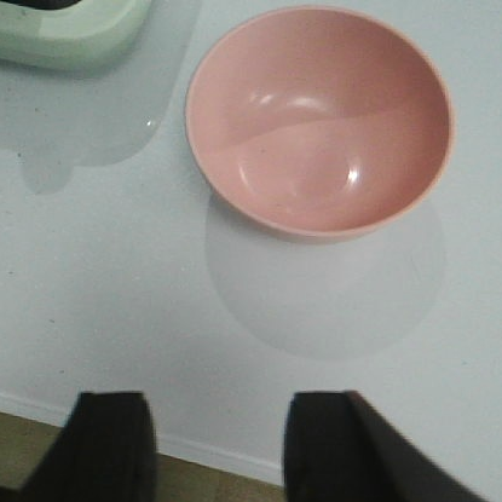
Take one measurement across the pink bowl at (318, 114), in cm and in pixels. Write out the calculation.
True span ≈ 13.3 cm
Edge pixels: (192, 79), (444, 163)
Span in pixels = √((444 - 192)² + (163 - 79)²) = 266 px
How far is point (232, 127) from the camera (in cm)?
34.5
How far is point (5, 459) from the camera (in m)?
1.03
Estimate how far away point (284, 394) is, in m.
0.32
